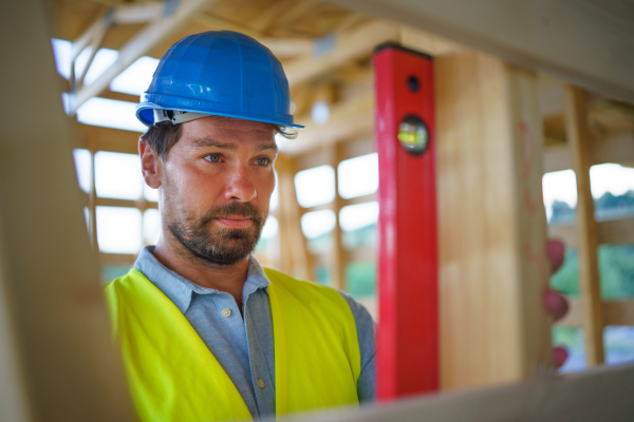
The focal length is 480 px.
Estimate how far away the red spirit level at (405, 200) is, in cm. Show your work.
Opposite edges: (405, 48), (408, 396)
Real span ≈ 37.1 cm
Span in the image = √((408 - 405)² + (396 - 48)²) = 348 px
Depth = focal length × real span / span in the image = 480 × 37.1 / 348 = 51.2 cm
